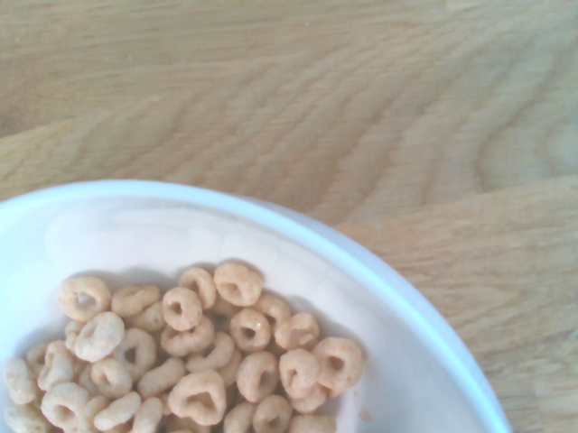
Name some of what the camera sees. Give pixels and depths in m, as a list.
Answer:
- cereal (200, 362): 0.153 m

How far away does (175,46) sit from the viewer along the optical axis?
16.9 cm

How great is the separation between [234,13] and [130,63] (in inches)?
1.42

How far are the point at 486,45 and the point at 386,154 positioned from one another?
39 mm

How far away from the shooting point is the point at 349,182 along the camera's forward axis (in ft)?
0.52

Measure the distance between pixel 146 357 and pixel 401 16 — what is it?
0.12 m

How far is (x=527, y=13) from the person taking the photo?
14.8 cm

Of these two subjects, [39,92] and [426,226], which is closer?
[426,226]

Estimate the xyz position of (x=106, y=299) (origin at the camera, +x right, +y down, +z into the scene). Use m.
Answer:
(-0.052, 0.025, 0.156)

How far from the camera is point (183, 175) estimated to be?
0.549 ft

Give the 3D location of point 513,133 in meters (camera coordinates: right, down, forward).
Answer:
(0.060, -0.021, 0.148)

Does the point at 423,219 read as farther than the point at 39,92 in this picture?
No

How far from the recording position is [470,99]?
0.15 m

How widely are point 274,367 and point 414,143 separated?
0.07 m

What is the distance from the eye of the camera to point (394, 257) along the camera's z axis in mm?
154

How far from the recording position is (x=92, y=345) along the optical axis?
14.8 cm

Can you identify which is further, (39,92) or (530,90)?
(39,92)

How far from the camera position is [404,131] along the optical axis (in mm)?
154
